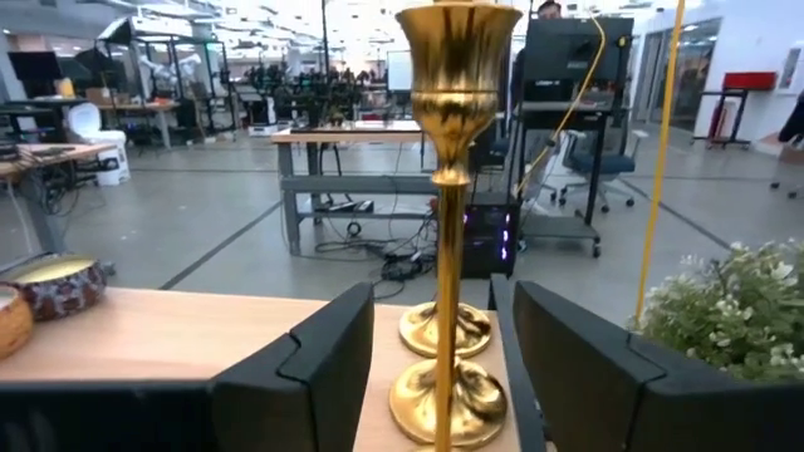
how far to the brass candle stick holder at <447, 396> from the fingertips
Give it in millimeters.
56
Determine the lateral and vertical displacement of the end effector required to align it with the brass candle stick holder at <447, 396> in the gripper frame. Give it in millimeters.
right 5 and down 52
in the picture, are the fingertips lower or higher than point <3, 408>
higher
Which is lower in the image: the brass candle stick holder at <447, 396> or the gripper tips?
the brass candle stick holder at <447, 396>
